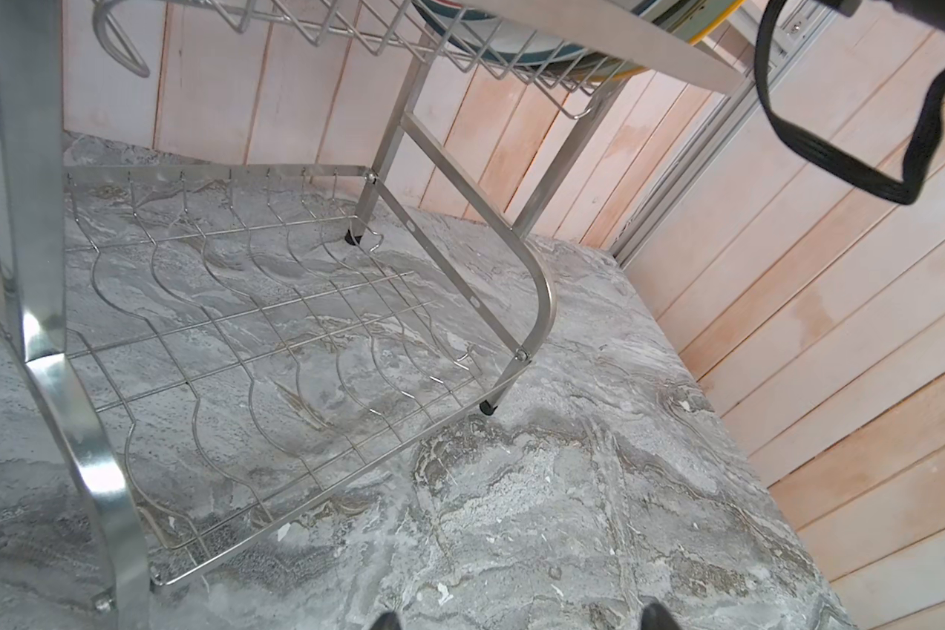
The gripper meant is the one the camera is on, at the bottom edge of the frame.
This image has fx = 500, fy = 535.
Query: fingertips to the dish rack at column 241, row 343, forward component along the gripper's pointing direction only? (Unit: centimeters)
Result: Close to 28.4 cm.
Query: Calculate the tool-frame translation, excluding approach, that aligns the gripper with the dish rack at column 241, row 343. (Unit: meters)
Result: You'd move 0.219 m to the left and 0.085 m down.
